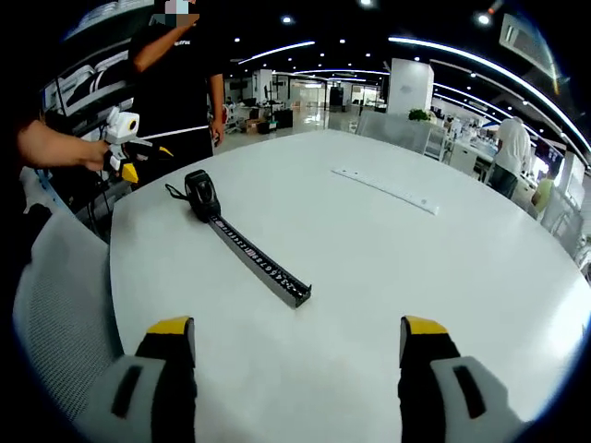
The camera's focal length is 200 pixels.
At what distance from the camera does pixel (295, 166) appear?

~55.8 cm

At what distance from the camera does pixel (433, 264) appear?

~25.7 cm

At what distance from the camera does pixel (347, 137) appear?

~96.1 cm

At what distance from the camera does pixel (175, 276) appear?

~23.8 cm

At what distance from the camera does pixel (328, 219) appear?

~34.9 cm

